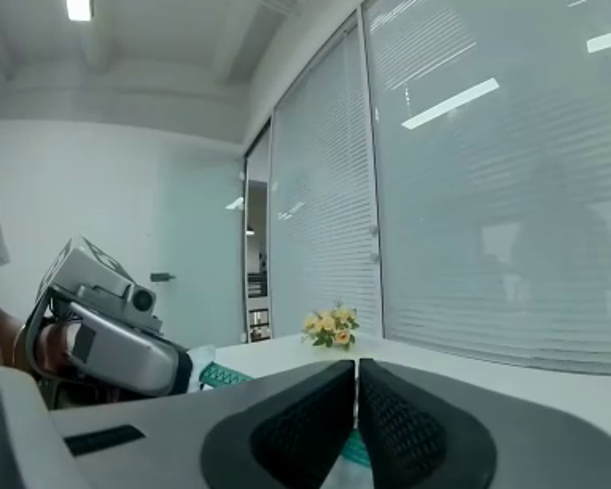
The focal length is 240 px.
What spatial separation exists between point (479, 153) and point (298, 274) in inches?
41.01

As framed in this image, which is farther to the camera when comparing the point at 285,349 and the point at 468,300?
the point at 285,349

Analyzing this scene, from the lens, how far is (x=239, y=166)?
2598 mm

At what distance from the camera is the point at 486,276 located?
1.542ft

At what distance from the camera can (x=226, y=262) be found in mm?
2442

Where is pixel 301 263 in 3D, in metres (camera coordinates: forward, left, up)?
(1.293, 0.023, -0.102)

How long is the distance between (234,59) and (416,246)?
2.90m

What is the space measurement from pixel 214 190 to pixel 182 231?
0.52 meters

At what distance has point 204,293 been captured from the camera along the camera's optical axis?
7.585ft

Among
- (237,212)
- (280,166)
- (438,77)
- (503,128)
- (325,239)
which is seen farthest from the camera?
(237,212)

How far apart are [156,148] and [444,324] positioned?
2.77 metres

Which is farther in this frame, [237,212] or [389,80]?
[237,212]

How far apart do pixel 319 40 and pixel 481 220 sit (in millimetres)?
1462

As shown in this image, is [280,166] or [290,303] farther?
[280,166]

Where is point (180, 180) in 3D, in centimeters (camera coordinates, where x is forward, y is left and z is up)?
(231.6, 125.6, 61.9)

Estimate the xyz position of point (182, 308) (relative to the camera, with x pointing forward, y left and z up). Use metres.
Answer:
(2.204, 1.176, -0.590)

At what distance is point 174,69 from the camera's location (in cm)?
236.9

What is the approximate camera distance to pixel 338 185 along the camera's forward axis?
1020 mm

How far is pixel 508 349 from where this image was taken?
16.03 inches

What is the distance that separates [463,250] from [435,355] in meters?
0.29

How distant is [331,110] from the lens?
1.09m

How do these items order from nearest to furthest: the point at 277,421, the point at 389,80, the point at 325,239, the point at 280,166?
the point at 277,421, the point at 389,80, the point at 325,239, the point at 280,166

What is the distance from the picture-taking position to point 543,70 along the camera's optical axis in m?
0.30
